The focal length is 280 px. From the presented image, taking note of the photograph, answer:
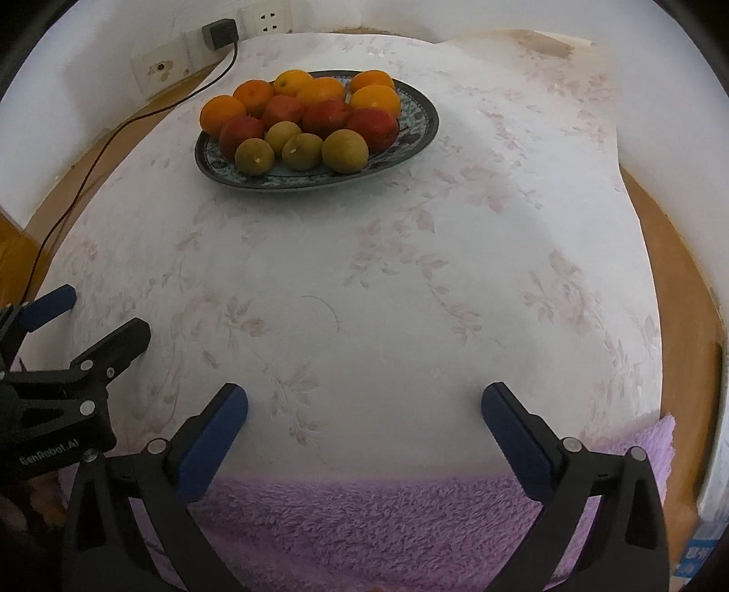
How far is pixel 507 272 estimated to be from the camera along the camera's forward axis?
13.5cm

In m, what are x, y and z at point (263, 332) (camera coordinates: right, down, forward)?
(-0.046, 0.012, 0.123)

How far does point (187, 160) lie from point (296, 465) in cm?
23.2

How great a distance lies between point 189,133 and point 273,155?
14.6 centimetres

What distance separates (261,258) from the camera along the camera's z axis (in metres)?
0.14

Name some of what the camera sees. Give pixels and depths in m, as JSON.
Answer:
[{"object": "white floral tablecloth", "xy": [387, 273], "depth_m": 0.134}, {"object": "purple fluffy towel", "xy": [364, 523], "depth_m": 0.084}, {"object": "dark patterned oval plate", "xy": [417, 136], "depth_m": 0.158}]

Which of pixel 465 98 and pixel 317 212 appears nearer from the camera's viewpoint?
pixel 317 212

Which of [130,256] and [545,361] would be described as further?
[130,256]

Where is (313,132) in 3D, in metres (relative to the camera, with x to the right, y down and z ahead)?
(-0.032, -0.109, 0.151)

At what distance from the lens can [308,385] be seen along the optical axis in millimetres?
115

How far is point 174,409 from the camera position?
108mm

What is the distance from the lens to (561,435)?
0.336ft

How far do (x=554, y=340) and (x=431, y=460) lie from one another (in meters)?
0.09

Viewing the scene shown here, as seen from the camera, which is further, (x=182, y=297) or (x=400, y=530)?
(x=182, y=297)

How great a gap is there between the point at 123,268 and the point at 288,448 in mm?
161

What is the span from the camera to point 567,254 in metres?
0.14

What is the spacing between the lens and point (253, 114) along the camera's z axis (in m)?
0.16

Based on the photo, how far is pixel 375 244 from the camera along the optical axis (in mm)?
141
